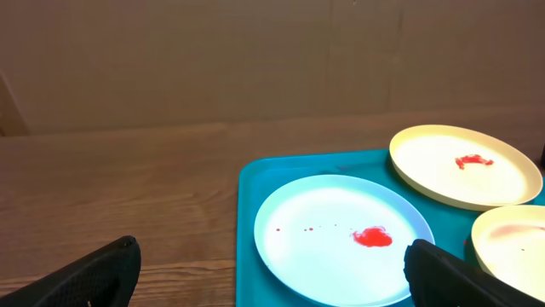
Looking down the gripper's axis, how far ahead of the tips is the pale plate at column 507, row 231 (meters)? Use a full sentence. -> The forward offset of the pale plate at column 507, row 231 from the gripper's fingertips along the tool axis is 0.163 meters.
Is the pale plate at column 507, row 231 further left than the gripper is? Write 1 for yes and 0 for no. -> 0
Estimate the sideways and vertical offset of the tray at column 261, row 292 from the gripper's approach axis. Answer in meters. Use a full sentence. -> Aligning the claw with the tray at column 261, row 292 in gripper coordinates takes 0.010 meters to the left and 0.159 meters down.
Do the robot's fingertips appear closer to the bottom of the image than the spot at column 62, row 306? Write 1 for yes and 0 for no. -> 0.
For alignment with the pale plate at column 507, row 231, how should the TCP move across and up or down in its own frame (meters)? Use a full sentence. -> The alignment correction needed for the pale plate at column 507, row 231 in the gripper frame is 0.259 meters to the right and 0.136 meters down.
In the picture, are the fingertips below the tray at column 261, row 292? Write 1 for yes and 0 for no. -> 0.
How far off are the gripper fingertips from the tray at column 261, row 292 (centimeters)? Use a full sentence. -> The gap from the gripper tips to the tray at column 261, row 292 is around 19.0 centimeters.
